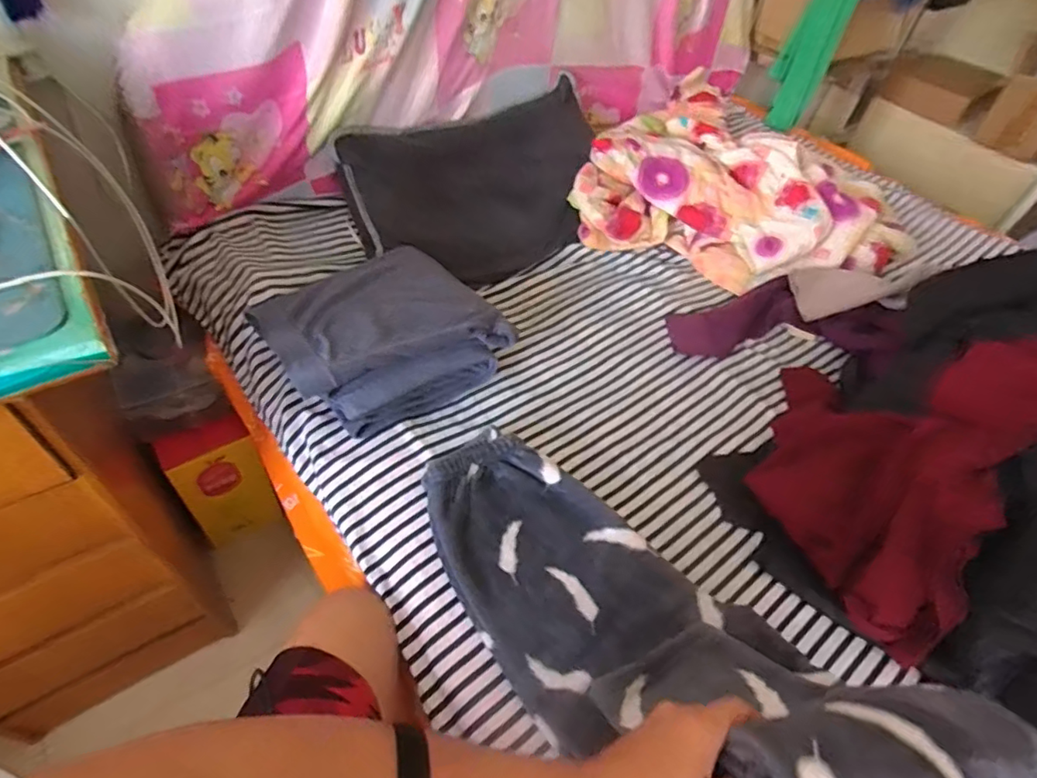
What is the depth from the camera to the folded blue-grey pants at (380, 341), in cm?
83.4
